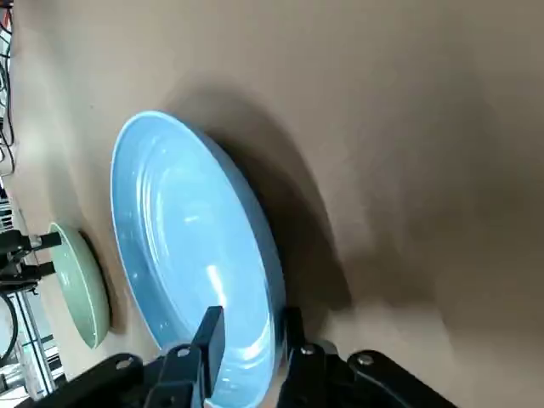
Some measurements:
> Distance of the spot at pixel x=337, y=210 from the lens? Tell me briefly.
About 141 mm.
> how far between the spot at pixel x=53, y=316 and the blue plate near x=192, y=247
Tell me briefly.
Just about 763 mm.
> Give me the range from the camera to the spot at pixel x=183, y=299. Tell me briefly.
Depth: 241 mm.
> what is distance of the blue plate near x=192, y=247 to the camera
Tell me briefly.
Maybe 220 mm.
> Range to the spot at pixel x=308, y=208? Answer in a sentence.
That's 153 mm.
